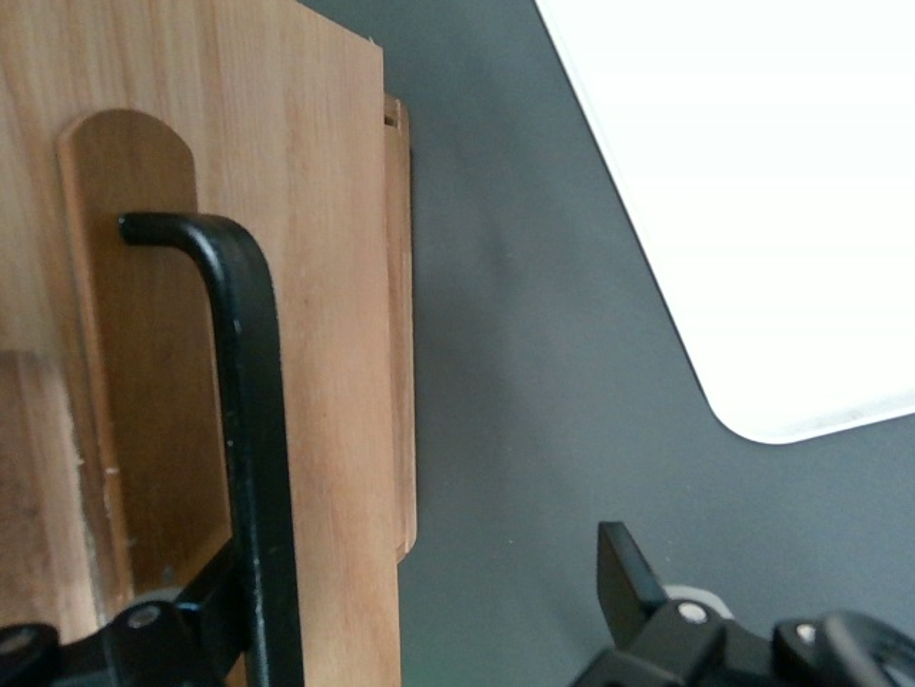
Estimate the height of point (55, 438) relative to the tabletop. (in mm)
299
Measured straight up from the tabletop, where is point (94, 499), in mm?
296
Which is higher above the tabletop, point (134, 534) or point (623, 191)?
point (134, 534)
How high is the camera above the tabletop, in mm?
360
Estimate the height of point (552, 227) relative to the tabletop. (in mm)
0
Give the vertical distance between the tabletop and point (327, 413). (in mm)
217
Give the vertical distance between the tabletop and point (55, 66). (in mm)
284
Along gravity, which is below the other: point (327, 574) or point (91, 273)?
point (327, 574)
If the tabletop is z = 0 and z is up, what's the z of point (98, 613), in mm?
301
